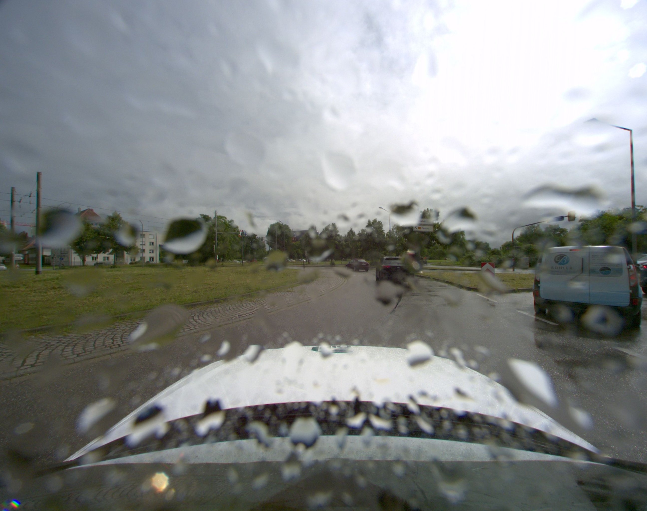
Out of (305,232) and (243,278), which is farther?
(305,232)

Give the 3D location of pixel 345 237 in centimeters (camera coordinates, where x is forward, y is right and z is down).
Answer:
(5915, 438, -390)

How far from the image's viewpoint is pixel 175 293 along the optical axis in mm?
8378

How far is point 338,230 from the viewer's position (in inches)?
2136

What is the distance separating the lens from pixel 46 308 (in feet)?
19.0

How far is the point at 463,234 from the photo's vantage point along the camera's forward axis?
6180 cm

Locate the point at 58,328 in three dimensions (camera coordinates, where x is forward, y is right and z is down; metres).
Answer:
(4.64, -5.16, 1.41)

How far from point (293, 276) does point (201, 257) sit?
2757 inches

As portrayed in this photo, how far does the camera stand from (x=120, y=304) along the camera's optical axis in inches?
244

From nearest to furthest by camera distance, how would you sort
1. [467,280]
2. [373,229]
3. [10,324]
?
[10,324]
[467,280]
[373,229]

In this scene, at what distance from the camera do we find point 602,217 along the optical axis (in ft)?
101

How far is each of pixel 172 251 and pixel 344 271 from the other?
5027 centimetres

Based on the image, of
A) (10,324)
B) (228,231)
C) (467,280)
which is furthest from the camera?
(228,231)

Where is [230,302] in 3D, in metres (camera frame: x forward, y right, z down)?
(7.28, -2.92, 1.44)

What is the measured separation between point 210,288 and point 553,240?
44879mm

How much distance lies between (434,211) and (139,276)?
124ft

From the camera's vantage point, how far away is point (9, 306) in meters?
5.99

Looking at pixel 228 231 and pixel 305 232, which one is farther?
pixel 305 232

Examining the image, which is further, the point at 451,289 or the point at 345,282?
the point at 345,282

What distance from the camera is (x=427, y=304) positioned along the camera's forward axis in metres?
7.62

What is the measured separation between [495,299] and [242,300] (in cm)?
863

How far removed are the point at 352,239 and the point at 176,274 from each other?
1805 inches

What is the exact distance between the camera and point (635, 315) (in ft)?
16.8
